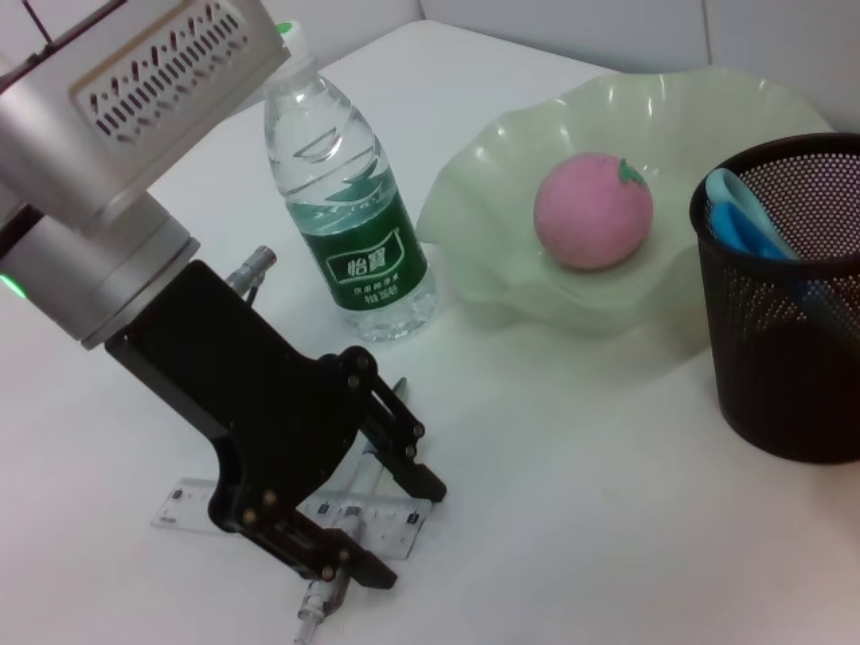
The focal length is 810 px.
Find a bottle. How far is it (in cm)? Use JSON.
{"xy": [352, 217], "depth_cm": 41.5}
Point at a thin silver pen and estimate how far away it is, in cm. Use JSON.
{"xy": [319, 612], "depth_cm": 33.7}
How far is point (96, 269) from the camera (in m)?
0.25
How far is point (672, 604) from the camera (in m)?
0.30
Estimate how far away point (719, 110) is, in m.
0.47
